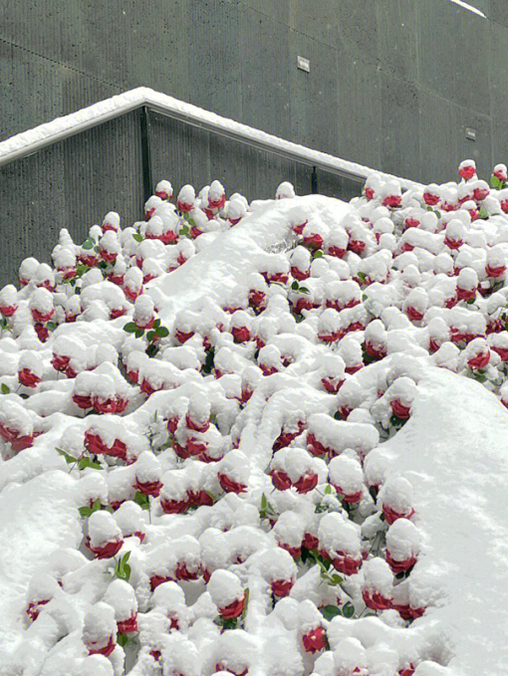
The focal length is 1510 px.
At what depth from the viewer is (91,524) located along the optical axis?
3630 mm

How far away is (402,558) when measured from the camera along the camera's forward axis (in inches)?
138

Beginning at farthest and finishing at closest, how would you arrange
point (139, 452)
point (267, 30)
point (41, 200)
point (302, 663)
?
1. point (267, 30)
2. point (41, 200)
3. point (139, 452)
4. point (302, 663)

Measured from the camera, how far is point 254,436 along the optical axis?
13.8ft

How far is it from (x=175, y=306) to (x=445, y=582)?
6.06ft

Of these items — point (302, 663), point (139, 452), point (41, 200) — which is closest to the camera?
point (302, 663)

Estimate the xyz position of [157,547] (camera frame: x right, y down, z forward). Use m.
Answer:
(-0.24, 0.52, 3.70)

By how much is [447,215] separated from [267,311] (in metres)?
1.18

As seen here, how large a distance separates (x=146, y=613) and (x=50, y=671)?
0.97 feet

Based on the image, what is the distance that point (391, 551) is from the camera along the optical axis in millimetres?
3519

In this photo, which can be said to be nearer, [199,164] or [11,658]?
[11,658]

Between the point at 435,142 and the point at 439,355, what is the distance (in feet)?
20.1

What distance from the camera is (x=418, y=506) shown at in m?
3.71

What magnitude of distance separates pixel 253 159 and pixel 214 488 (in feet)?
13.4

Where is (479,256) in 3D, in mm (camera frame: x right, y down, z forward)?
(770, -278, 5157)

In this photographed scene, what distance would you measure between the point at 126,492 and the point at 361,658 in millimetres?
1010

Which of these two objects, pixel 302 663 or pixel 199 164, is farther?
pixel 199 164

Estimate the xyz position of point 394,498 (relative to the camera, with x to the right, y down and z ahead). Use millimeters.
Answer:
(340, 387, 3630)

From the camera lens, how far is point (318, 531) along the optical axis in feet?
12.0

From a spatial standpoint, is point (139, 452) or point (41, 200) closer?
point (139, 452)

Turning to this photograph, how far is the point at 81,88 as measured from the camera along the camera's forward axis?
706cm

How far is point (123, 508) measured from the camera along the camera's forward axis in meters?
3.84

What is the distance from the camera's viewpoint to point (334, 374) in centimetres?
433
